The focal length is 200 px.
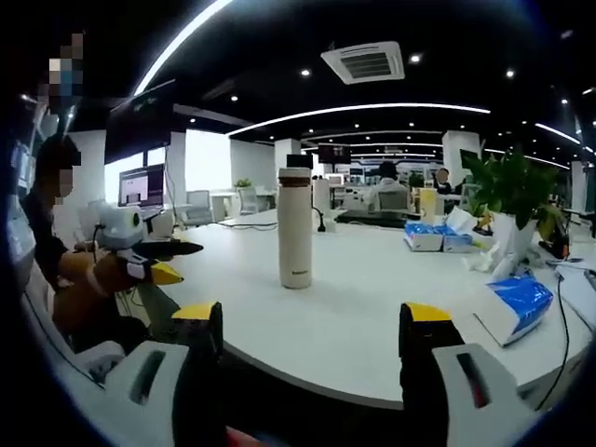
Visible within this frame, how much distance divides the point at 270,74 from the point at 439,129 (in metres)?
4.960

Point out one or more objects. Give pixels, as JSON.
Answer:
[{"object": "plant", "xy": [510, 209]}]

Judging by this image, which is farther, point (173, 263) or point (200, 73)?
point (200, 73)

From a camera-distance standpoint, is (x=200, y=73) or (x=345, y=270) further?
(x=200, y=73)

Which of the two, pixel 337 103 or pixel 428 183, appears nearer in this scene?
pixel 428 183

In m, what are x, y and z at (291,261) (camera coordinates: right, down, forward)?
(-0.030, 0.083, 0.359)

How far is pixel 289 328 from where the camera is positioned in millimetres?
256

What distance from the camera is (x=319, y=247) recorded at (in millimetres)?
615

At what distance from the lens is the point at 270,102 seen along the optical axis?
4.016 meters

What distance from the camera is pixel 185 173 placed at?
4.340 m

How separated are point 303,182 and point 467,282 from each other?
40.7 centimetres

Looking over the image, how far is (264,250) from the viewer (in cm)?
60.2

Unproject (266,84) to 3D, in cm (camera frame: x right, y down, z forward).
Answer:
(-79.7, -255.1, 310.1)

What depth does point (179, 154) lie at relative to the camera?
4.096m

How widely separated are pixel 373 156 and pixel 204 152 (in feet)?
16.599

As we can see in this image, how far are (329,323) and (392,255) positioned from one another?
12.68 inches

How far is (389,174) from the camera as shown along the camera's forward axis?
2269 millimetres

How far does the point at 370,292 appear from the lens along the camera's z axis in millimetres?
340
